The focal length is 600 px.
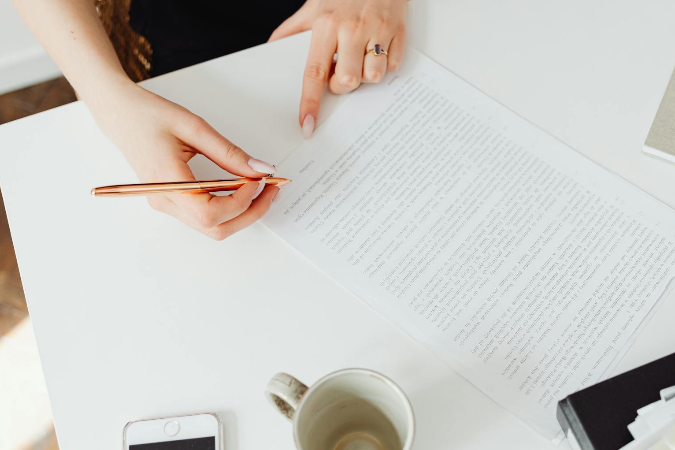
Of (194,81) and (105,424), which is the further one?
(194,81)

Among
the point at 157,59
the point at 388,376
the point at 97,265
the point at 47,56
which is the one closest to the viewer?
the point at 388,376

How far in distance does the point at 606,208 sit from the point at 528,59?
212mm

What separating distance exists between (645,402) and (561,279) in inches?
5.3

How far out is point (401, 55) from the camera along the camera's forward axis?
712 mm

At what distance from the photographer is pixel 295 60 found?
728 mm

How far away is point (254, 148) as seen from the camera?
673 millimetres

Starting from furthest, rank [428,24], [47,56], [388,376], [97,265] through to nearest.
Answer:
[47,56], [428,24], [97,265], [388,376]

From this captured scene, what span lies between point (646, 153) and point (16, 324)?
1.31 metres

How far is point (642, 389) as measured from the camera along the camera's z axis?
49 cm

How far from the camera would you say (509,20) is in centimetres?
74

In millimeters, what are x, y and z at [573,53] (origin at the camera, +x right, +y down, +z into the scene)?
(286, -207, 708)

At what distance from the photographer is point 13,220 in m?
0.65

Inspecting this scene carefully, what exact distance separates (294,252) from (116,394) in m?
0.21

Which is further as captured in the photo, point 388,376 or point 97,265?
point 97,265

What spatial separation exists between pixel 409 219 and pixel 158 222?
0.26 m

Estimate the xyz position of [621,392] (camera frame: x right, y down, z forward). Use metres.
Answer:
(0.23, 0.14, 0.49)

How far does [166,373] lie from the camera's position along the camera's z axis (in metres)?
0.56

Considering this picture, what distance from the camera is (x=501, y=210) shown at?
24.2 inches

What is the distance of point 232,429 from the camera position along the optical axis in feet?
1.76

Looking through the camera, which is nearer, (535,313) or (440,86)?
(535,313)

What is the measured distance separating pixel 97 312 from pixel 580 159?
0.52 meters

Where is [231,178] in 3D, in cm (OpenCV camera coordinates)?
(-11, -5, 64)
